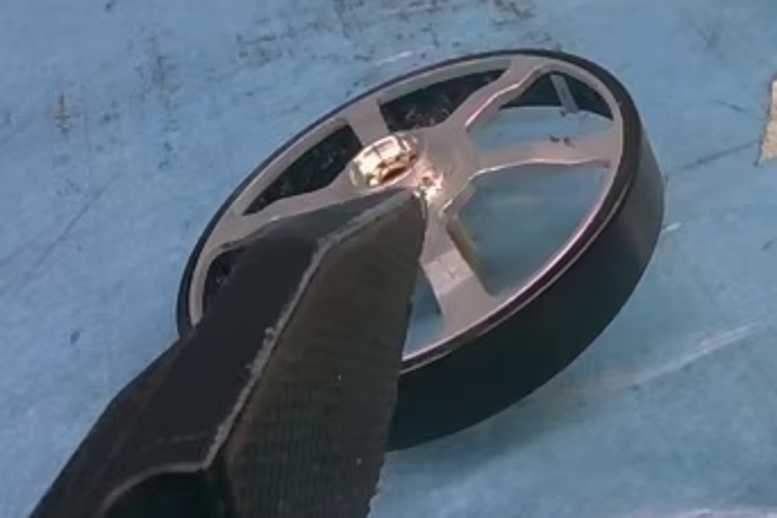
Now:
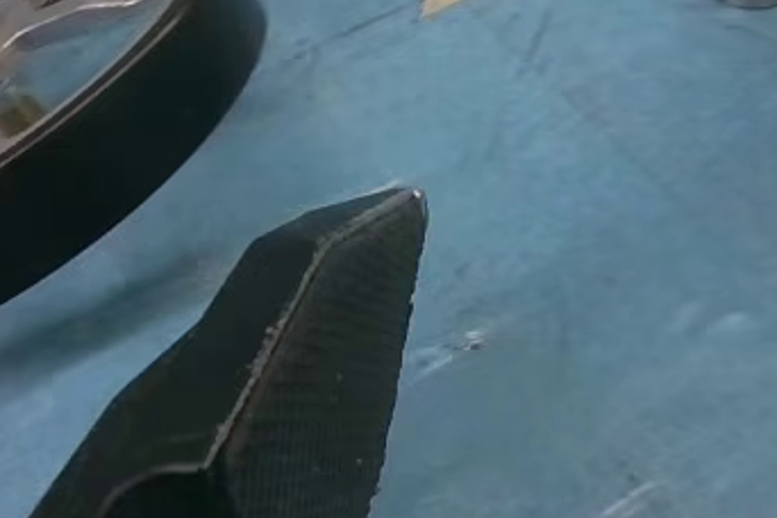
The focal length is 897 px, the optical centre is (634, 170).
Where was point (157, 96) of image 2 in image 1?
[606, 266]
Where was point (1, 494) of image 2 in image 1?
out of view
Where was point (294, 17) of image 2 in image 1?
hidden
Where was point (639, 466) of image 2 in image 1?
out of view
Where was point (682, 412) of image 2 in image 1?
out of view
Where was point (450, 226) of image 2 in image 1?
out of view
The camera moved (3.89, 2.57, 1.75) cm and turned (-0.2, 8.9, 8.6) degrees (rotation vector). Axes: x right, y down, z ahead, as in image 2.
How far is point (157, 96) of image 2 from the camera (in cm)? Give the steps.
Same point in image 1: (606, 266)
Lens distortion: small
Without the rotation = (606, 266) rotated by (0.2, -8.9, -8.6) degrees = (480, 278)
Shift in x = 480 − 157 = 323 px
Pixels from centre = 480 − 634 = -154 px
Depth = (focal length × move right − pixels from centre × move ahead) ÷ shift = (897 × 3.89 − (-154) × 1.75) ÷ 323 = (3489.33 − (-269.5)) ÷ 323 = 3758.83 ÷ 323 = 11.6 cm
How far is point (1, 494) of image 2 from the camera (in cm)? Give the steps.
Same point in image 1: out of view, so can't triangulate
Depth ≈ 11.3 cm
